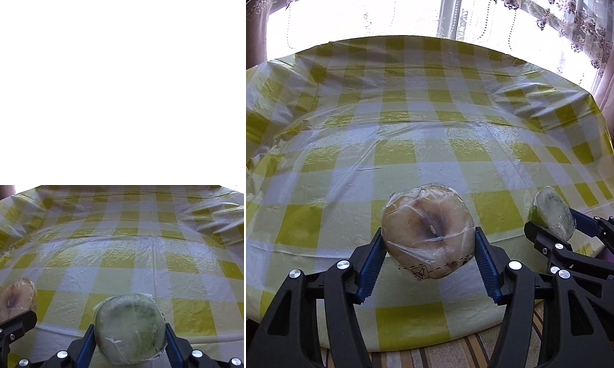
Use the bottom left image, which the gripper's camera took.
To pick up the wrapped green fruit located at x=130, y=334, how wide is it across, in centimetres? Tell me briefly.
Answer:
5.6 centimetres wide.
